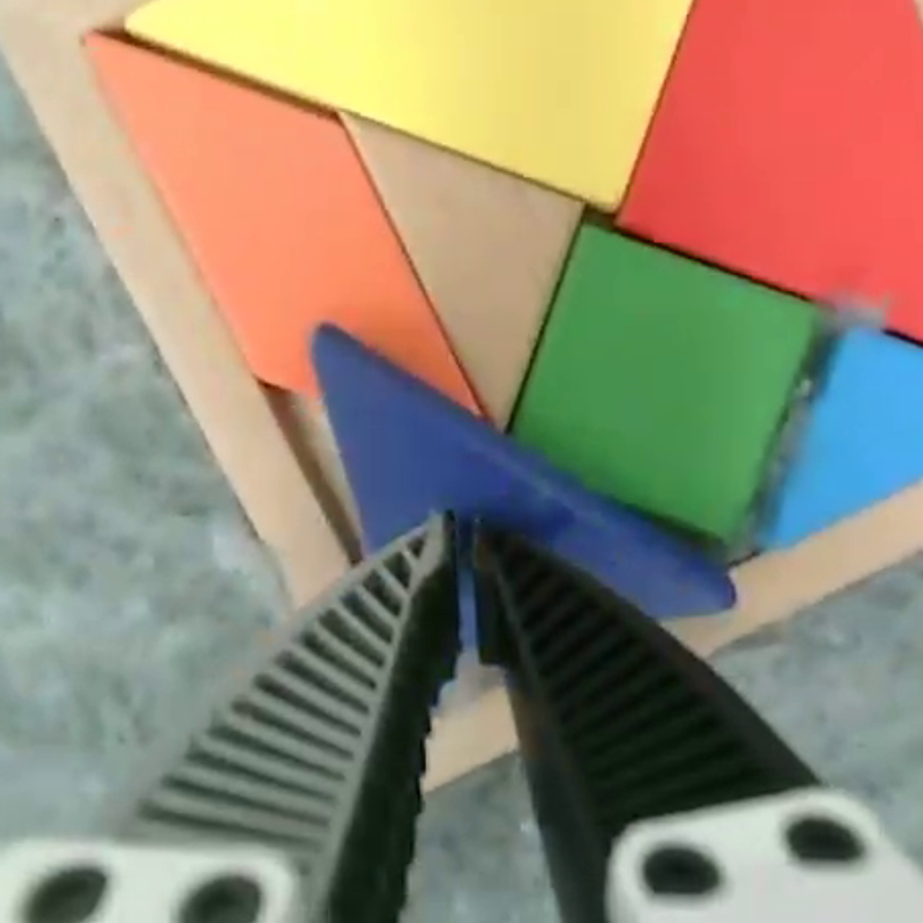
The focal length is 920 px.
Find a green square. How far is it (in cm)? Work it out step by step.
Position in the image: (659, 377)
Opposite edges: (540, 340), (779, 429)
Size in the image = √((779 − 540)² + (429 − 340)²) = 255 px
True size ≈ 3.5 cm
Distance = focal length × true size / size in the image = 920 × 3.5 / 255 = 12.6 cm
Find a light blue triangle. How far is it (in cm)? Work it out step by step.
Position in the image: (913, 418)
Opposite edges: (839, 332), (913, 484)
Size in the image = √((913 − 839)² + (484 − 332)²) = 169 px
True size ≈ 2.4 cm
Distance = focal length × true size / size in the image = 920 × 2.4 / 169 = 13.1 cm
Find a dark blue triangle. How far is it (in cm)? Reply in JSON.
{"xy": [445, 469], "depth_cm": 12.2}
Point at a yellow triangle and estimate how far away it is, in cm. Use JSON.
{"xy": [453, 43], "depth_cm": 12.1}
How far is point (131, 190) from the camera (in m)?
0.12
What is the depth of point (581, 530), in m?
0.12
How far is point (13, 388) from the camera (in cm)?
13.1
